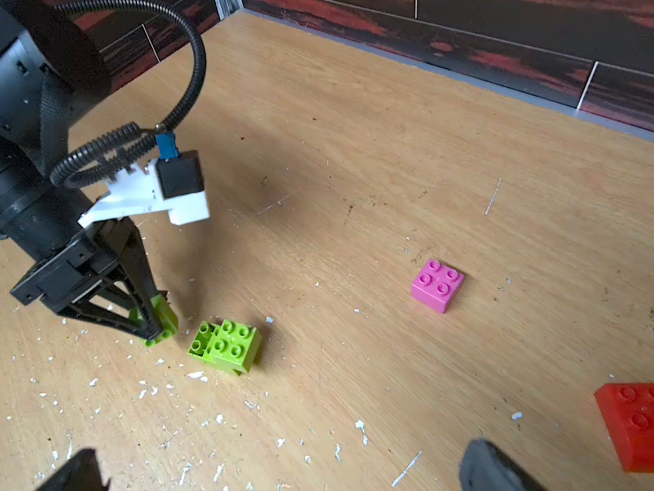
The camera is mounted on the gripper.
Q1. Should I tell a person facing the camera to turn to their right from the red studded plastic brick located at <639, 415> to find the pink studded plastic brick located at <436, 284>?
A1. Yes.

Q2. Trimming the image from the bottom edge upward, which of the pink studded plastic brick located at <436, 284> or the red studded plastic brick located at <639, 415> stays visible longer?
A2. The pink studded plastic brick.

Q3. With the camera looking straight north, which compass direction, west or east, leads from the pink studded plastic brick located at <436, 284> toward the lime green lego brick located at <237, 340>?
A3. West.

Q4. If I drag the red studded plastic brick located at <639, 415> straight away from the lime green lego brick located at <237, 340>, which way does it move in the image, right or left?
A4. Right.

